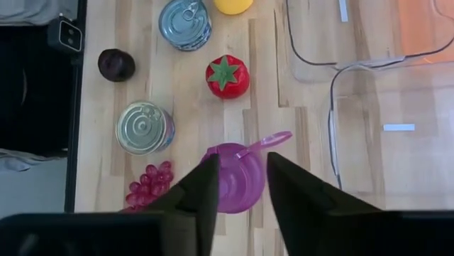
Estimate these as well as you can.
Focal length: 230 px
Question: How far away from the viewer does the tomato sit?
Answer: about 12.7 inches

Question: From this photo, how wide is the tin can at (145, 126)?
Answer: about 3.5 inches

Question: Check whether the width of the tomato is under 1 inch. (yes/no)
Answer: no

